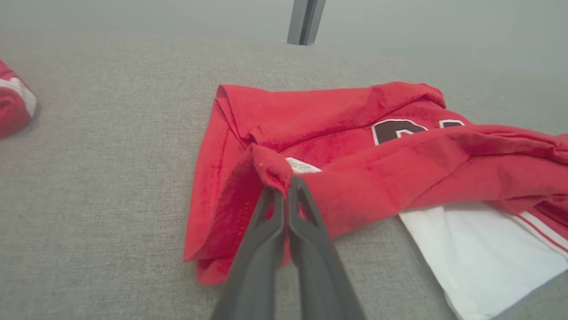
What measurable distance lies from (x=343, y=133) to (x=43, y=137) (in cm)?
21.8

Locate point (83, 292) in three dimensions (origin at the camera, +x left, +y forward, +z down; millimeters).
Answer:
(99, 135, 66)

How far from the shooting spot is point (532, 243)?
7.55 inches

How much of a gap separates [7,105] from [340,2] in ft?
2.032

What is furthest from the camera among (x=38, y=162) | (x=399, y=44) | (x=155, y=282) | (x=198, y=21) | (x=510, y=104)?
(x=399, y=44)

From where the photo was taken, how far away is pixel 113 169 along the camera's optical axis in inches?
7.20

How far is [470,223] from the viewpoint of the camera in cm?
19.7

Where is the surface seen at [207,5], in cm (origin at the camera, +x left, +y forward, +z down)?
(15.8, 57.5, -31.9)

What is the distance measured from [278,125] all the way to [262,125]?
1.1 centimetres

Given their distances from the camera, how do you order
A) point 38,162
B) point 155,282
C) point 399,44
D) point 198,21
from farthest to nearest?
1. point 399,44
2. point 198,21
3. point 38,162
4. point 155,282

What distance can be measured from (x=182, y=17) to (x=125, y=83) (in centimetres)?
41.4

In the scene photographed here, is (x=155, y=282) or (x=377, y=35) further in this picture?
(x=377, y=35)

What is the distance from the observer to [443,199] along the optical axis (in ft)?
0.615

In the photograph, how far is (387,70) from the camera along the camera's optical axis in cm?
36.7

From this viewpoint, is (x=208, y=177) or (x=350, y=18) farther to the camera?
(x=350, y=18)

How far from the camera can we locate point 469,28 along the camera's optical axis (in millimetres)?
685

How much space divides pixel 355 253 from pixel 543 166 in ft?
0.481

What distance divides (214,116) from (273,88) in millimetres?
78

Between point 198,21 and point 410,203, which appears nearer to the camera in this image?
point 410,203

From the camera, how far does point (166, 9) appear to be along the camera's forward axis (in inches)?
22.38

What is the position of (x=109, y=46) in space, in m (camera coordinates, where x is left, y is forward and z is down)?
(0.181, 0.291, -0.118)

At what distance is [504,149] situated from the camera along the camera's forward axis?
184mm

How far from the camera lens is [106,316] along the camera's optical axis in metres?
0.130
